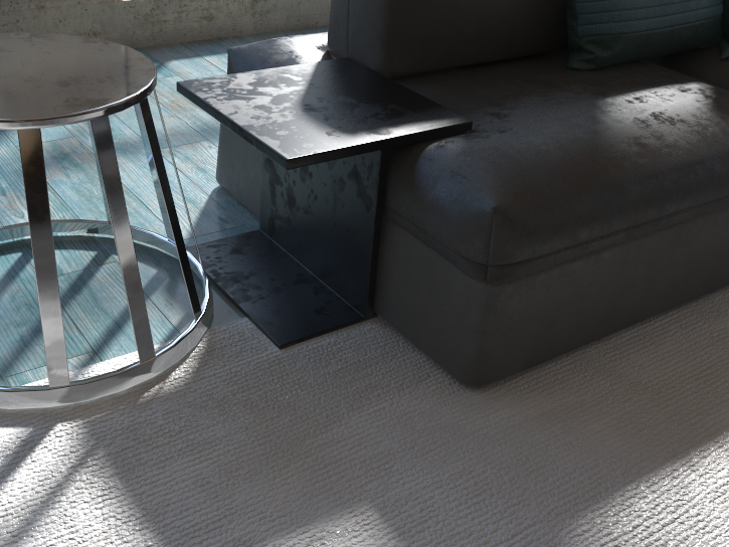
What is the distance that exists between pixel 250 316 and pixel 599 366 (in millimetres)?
677

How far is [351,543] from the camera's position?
127cm

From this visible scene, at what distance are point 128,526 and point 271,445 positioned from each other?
0.88 feet

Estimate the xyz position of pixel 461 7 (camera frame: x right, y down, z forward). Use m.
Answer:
(0.21, -0.57, 1.92)

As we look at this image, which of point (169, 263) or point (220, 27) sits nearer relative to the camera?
point (169, 263)

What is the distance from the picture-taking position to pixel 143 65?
1.55 metres

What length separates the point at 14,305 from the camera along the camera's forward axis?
1735 millimetres

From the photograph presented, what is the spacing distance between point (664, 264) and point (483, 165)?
19.2 inches

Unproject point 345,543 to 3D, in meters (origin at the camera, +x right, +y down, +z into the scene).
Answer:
(-0.03, 0.39, 1.27)

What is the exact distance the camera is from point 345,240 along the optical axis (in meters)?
1.76

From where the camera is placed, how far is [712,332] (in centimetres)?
184

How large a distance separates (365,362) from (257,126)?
18.6 inches

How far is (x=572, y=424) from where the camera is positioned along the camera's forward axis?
1.55 meters

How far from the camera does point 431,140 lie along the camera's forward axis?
1657 millimetres

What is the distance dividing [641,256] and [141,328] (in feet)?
3.10

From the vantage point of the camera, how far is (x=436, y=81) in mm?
1946

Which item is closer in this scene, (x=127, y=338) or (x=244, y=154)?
(x=127, y=338)

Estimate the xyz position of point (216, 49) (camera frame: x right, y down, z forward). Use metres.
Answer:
(-0.54, -0.81, 3.22)

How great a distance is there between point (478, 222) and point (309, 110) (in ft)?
1.37

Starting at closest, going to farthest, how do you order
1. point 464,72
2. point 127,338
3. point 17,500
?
point 17,500
point 127,338
point 464,72

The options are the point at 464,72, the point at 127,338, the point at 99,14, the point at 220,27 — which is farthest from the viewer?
the point at 220,27

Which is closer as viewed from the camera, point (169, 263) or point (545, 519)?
point (545, 519)

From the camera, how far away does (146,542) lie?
1.25m
